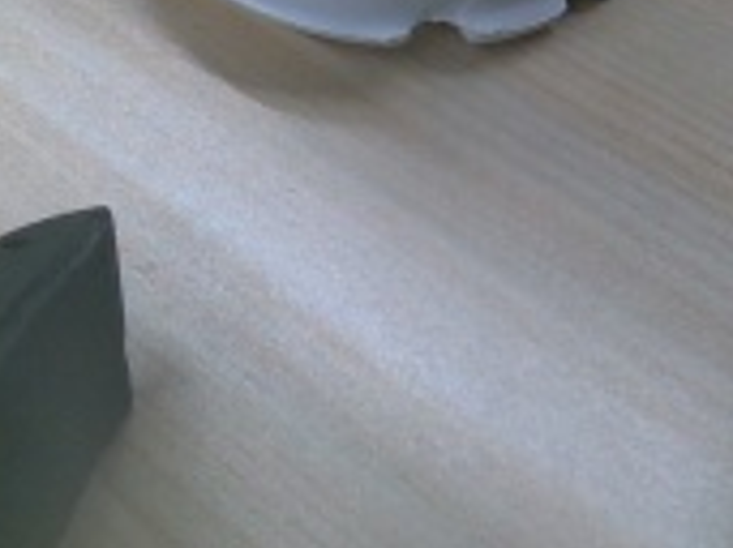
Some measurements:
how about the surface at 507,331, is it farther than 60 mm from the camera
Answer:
yep
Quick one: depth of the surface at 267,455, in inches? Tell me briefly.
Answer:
In this image, the depth of the surface at 267,455 is roughly 4 in.
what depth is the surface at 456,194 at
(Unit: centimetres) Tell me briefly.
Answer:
In camera coordinates, the surface at 456,194 has a depth of 11 cm.
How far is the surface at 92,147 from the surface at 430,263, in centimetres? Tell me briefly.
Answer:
Taking depth into account, the surface at 92,147 and the surface at 430,263 are 5 cm apart.
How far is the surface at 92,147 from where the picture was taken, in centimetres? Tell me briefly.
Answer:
The estimated depth of the surface at 92,147 from the camera is 12 cm.
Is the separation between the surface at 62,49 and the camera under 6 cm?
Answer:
nope
